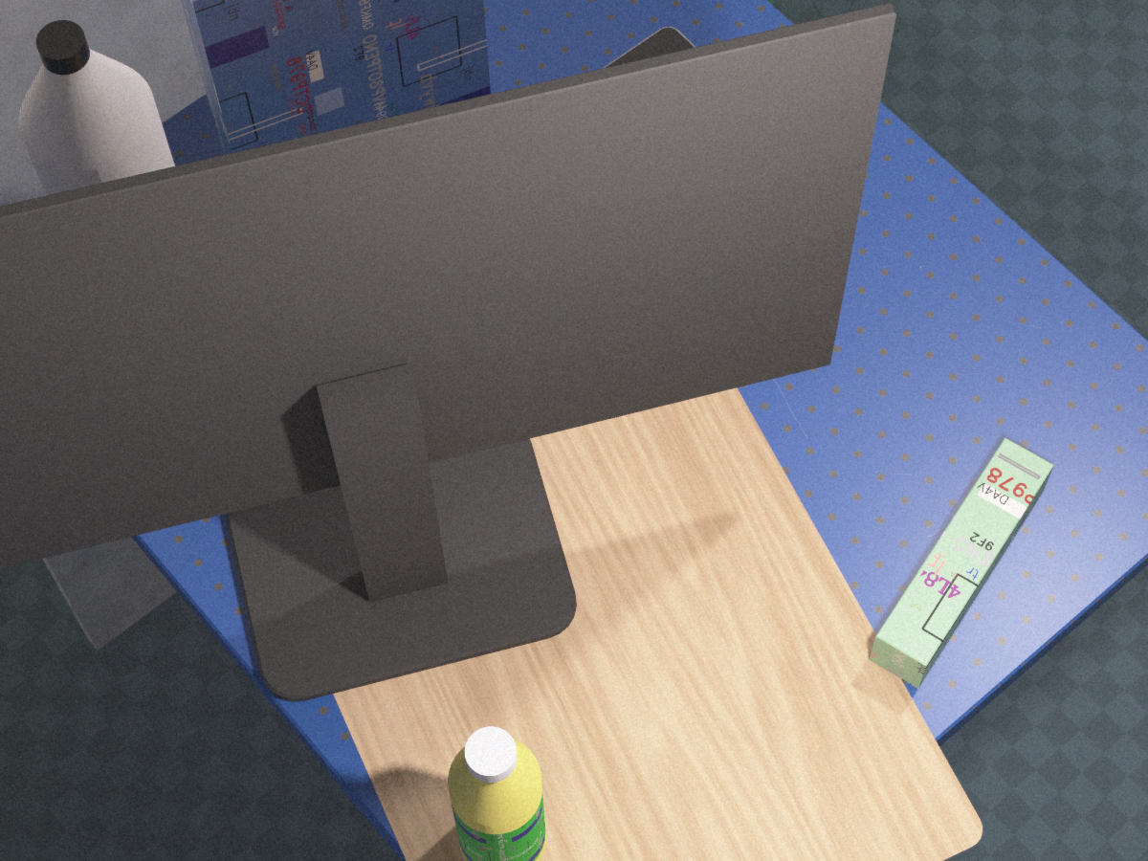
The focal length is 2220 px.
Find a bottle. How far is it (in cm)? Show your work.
Pixel: (497, 799)
Edge pixels: (450, 798), (541, 791)
Size in the image = √((541 − 450)² + (798 − 791)²) = 91 px
True size ≈ 5.4 cm
Distance from the camera = focal length × true size / size in the image = 2220 × 5.4 / 91 = 131.7 cm
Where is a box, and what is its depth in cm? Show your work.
Pixel: (960, 562)
Edge pixels: (890, 672), (1031, 451)
Size in the image = √((1031 − 890)² + (672 − 451)²) = 262 px
True size ≈ 18.2 cm
Distance from the camera = focal length × true size / size in the image = 2220 × 18.2 / 262 = 154.2 cm
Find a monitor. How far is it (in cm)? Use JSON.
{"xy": [425, 333], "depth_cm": 127.1}
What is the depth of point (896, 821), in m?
1.454
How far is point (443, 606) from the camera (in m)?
1.516
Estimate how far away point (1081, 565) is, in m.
1.535
